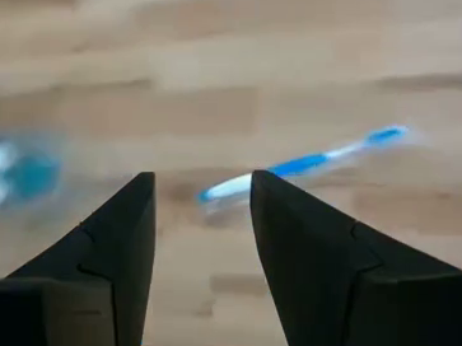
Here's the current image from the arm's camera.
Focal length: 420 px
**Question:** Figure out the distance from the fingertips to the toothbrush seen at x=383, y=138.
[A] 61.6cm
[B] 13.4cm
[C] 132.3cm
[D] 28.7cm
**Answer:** [D]

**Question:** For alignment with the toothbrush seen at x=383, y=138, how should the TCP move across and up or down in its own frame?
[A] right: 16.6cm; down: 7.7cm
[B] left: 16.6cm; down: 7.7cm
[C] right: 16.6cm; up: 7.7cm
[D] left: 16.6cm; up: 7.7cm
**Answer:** [A]

